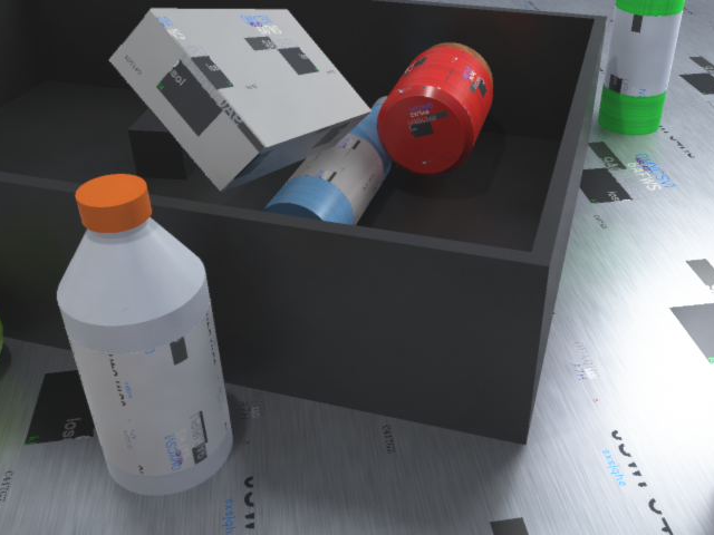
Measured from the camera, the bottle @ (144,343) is 363 mm away.
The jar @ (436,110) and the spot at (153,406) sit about 323 mm from each other.
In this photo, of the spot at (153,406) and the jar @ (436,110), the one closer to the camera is the spot at (153,406).
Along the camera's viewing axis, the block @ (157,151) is 687 mm out.
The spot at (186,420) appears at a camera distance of 397 mm.
